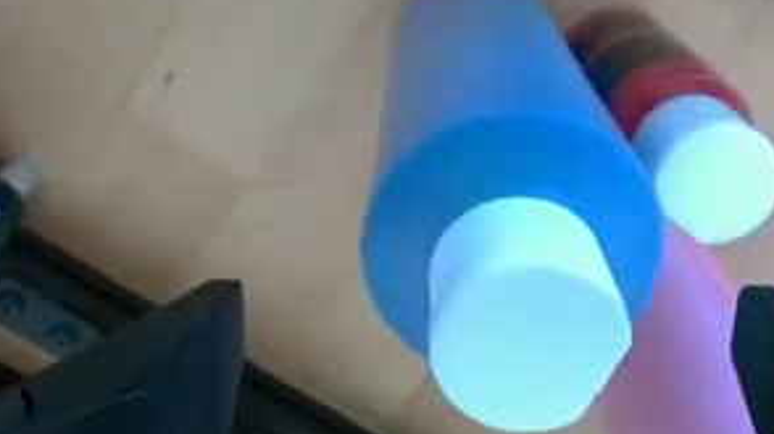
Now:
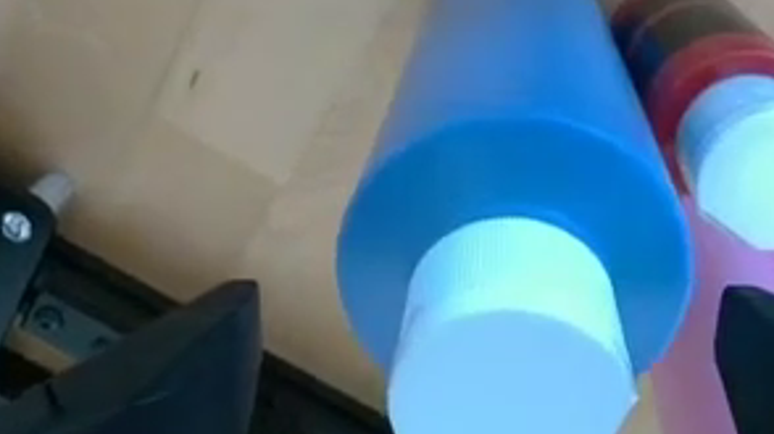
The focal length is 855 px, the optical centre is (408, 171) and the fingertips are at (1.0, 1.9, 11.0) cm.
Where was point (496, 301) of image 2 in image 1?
[526, 259]
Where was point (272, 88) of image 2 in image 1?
[245, 88]
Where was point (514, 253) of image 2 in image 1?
[535, 224]
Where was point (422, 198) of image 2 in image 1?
[445, 180]
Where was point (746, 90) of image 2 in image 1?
[693, 108]
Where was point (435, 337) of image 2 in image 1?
[472, 290]
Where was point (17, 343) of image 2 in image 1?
out of view
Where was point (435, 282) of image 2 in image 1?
[465, 247]
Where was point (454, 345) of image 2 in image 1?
[488, 297]
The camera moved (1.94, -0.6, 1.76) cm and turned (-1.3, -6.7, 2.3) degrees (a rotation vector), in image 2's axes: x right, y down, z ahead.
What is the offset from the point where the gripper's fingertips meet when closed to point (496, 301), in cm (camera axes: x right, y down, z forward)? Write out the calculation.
Match in image 1: (526, 259)
Lens distortion: small
Without the rotation = (526, 259) rotated by (1.3, 6.7, -2.3) degrees = (633, 234)
Parallax in x = 633 - 496 = 137 px
Pixels from centre = 633 - 408 = 225 px
Depth = (focal length · move right - pixels from centre · move ahead) / parallax = (855 · 1.94 - 225 · 1.76) / 137 = (1658.7 - 396) / 137 = 1262.7 / 137 = 9.2 cm
Right of the camera = (x - centre x) · depth / focal length = (496 - 408) · 9.2 / 855 = 0.9 cm
Down from the camera = (y - centre y) · depth / focal length = (301 - 171) · 9.2 / 855 = 1.4 cm
Offset = (right, down, depth) - fingertips = (0.9, 1.4, 9.2) - (1.0, 1.9, 11.0) = (-0.1, -0.5, -1.8) cm
Between the fingers? maybe
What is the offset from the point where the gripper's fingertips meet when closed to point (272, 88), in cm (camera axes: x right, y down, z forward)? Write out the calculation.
Match in image 1: (245, 88)
Lens distortion: small
Without the rotation = (245, 88) rotated by (1.3, 6.7, -2.3) degrees = (343, 74)
Parallax in x = 343 - 272 = 71 px
Pixels from centre = 343 - 408 = -65 px
Depth = (focal length · move right - pixels from centre · move ahead) / parallax = (855 · 1.94 - (-65) · 1.76) / 71 = (1658.7 - (-114.4)) / 71 = 1773.1 / 71 = 25.0 cm
Right of the camera = (x - centre x) · depth / focal length = (272 - 408) · 25.0 / 855 = -4.0 cm
Down from the camera = (y - centre y) · depth / focal length = (88 - 171) · 25.0 / 855 = -2.4 cm
Offset = (right, down, depth) - fingertips = (-4.0, -2.4, 25.0) - (1.0, 1.9, 11.0) = (-5.0, -4.3, 14.0) cm
Between the fingers? no
